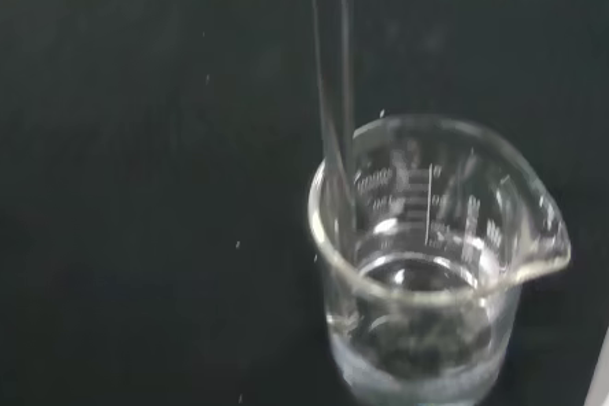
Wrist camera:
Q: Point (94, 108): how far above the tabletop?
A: Point (94, 108) is 0.0 cm above the tabletop.
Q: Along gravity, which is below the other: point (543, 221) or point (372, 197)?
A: The one that's lower is point (372, 197).
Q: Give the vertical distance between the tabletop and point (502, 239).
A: Point (502, 239) is 6.3 cm above the tabletop.
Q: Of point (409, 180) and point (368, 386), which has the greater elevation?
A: Of point (409, 180) and point (368, 386), point (409, 180) is higher.
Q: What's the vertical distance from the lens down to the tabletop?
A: The camera is 31.7 cm above the tabletop.
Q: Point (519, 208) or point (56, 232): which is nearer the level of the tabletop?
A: The one that's lower is point (56, 232).
